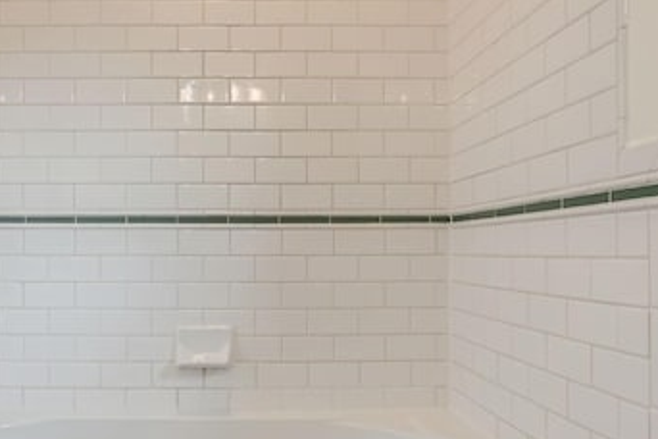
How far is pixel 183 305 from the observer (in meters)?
2.17

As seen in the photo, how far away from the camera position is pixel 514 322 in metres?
1.80

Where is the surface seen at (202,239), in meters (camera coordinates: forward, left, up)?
(2.18, 0.42, -0.07)

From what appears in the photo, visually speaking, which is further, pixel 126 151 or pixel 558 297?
pixel 126 151

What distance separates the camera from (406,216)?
230 cm

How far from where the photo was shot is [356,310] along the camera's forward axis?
7.43 feet

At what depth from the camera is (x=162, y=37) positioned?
2.19m

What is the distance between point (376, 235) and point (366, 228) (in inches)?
1.6

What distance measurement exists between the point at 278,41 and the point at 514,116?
2.76 feet

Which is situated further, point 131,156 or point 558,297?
point 131,156

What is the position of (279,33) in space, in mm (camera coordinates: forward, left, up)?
(2244, 171, 618)

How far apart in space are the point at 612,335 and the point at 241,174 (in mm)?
1264

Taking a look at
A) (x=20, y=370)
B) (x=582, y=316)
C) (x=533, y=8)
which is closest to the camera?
(x=582, y=316)

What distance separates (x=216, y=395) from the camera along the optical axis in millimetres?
2177

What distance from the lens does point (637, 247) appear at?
125 cm

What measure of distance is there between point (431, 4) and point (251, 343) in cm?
129

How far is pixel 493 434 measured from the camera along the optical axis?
191cm

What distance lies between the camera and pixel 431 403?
2281 millimetres

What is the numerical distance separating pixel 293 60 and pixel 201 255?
28.3 inches

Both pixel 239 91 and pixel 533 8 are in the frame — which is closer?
pixel 533 8

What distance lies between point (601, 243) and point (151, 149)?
140 centimetres

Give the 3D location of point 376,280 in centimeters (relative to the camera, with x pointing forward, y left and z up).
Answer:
(228, -15, -21)

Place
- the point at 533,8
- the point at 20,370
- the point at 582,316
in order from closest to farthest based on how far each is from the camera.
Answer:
the point at 582,316 < the point at 533,8 < the point at 20,370
